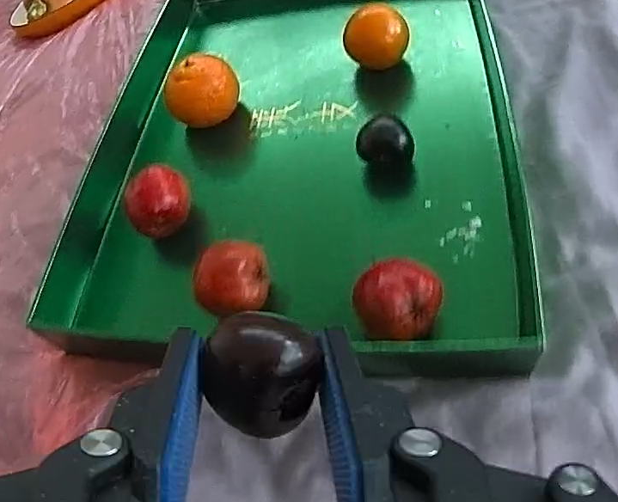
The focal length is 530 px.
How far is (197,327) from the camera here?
0.779 ft

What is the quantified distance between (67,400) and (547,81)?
293 millimetres

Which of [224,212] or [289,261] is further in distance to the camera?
[224,212]

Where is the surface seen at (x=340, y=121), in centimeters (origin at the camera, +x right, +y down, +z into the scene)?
(1.8, -7.0, 28.4)

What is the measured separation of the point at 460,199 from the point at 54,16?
44.3 centimetres

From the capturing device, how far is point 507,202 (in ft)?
0.77

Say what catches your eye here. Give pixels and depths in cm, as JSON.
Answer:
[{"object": "shallow green rectangular tray", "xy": [502, 109], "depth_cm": 23.7}, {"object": "big orange", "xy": [201, 89], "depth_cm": 28.1}, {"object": "smaller orange", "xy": [375, 36], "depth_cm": 27.6}, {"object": "dark purple plum", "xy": [266, 373], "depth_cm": 10.6}]

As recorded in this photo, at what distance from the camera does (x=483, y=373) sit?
189 mm

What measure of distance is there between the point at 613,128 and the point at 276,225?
0.589ft

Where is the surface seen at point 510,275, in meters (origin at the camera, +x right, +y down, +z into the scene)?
(0.086, 0.012, 0.215)

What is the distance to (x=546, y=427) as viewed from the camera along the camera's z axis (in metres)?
0.17

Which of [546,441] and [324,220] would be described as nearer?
[546,441]

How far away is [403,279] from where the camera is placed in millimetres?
195

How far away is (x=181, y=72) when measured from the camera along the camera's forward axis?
28.1cm

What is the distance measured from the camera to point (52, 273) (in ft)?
0.78

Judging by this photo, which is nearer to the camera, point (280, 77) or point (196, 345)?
point (196, 345)

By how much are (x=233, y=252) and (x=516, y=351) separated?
12.1 centimetres

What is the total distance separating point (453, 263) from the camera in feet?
0.74
